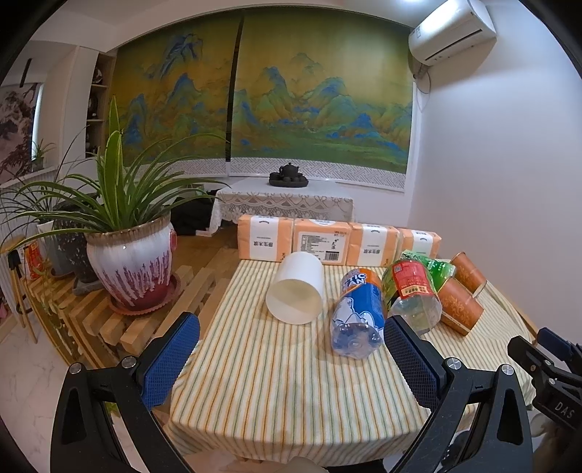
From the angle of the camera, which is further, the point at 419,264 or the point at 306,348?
the point at 419,264

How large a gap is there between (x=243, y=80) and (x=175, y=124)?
689 mm

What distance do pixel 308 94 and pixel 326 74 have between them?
24.5cm

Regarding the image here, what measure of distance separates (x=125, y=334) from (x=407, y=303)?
1.345 feet

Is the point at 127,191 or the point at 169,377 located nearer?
the point at 169,377

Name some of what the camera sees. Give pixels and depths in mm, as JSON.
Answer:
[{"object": "white paper cup", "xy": [295, 293], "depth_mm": 284}, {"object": "potted plant", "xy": [131, 262], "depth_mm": 248}]

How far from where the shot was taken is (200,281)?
1.381 ft

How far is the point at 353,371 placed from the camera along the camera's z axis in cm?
22.9

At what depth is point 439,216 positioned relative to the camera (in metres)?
1.340

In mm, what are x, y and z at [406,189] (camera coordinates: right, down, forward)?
(992, -507, 1725)

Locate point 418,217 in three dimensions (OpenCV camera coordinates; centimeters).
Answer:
(105.1, -25.8, 164.2)

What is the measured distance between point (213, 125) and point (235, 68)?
21.17 inches

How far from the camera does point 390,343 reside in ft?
0.338

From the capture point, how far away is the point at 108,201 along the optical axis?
227mm

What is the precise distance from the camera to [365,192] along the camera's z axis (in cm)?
176.2

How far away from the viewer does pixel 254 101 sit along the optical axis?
4.895 feet

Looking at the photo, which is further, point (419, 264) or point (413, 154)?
point (413, 154)

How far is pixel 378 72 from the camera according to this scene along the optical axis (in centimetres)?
132.1
